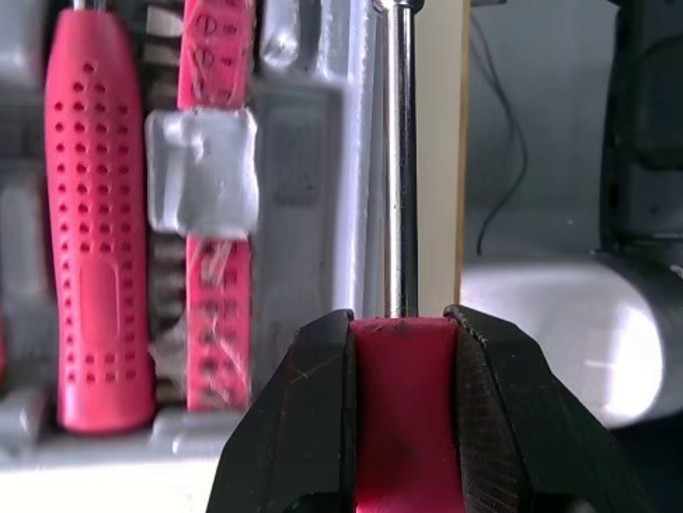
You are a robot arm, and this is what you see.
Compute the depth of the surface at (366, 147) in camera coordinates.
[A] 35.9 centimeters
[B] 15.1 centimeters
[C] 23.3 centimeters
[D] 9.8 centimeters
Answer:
[B] 15.1 centimeters
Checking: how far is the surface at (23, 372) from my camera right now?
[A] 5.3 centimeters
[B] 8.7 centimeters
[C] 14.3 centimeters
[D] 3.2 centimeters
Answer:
[C] 14.3 centimeters
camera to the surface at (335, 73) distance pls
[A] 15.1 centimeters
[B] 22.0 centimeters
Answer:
[A] 15.1 centimeters
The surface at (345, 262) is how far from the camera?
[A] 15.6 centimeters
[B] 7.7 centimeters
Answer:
[A] 15.6 centimeters
